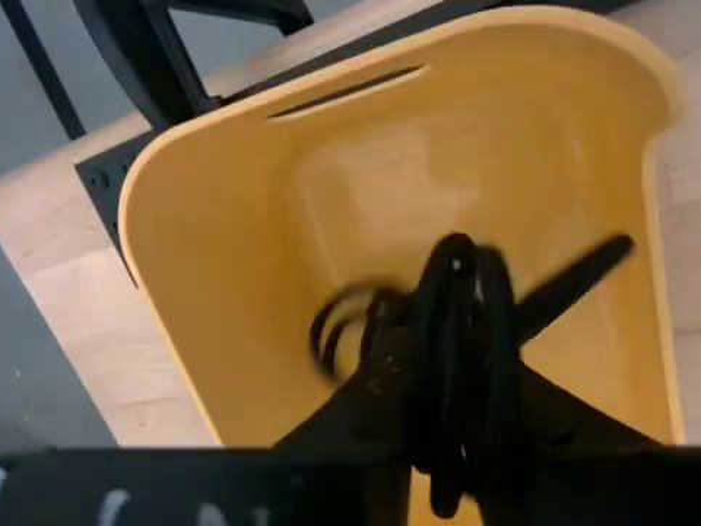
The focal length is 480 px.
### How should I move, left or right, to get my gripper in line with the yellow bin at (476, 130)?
Right.

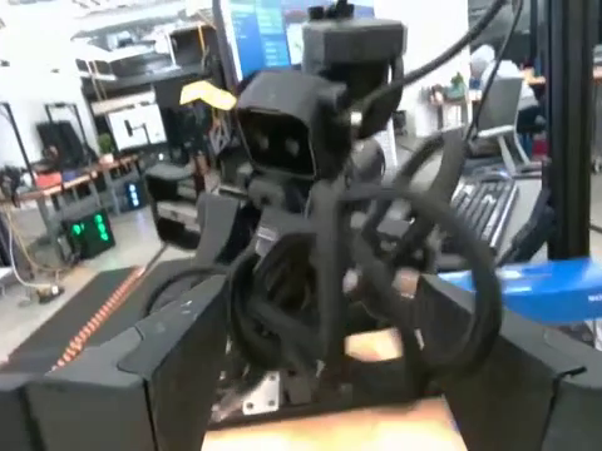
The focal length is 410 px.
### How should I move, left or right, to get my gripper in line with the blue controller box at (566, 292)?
Right.

